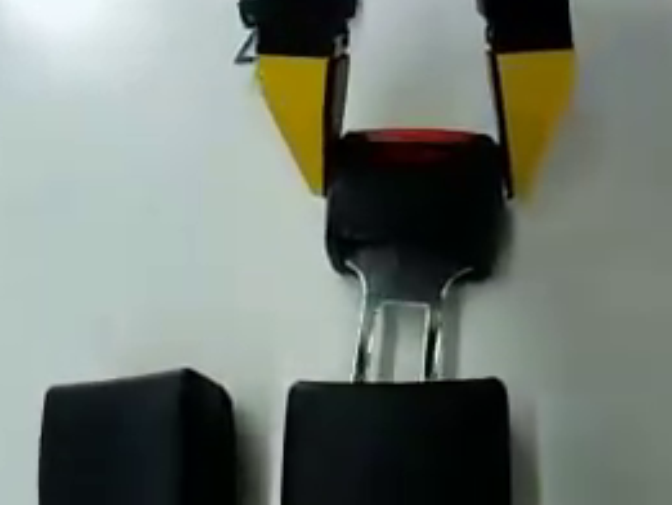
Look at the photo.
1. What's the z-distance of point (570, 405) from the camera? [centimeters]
Close to 13.5 centimeters.
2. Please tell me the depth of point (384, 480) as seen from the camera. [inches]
Depth: 4.1 inches.
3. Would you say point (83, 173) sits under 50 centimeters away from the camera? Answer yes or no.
Yes.
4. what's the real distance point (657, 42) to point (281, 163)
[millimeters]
That's roughly 183 millimeters.
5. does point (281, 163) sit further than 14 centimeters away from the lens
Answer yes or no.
Yes.
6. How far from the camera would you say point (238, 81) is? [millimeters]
Around 240 millimeters.
